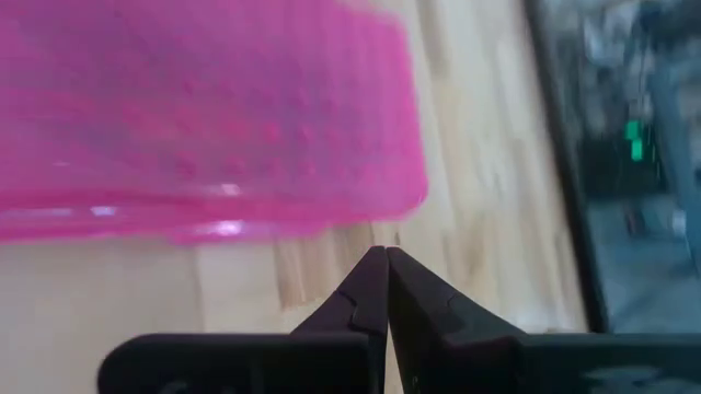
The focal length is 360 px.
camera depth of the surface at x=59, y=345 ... 149 mm
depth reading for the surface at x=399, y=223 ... 276 mm
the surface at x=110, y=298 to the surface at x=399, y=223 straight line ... 188 mm
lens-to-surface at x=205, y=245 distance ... 190 mm
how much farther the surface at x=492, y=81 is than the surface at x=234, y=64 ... 175 mm
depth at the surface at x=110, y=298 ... 162 mm
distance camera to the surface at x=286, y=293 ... 213 mm
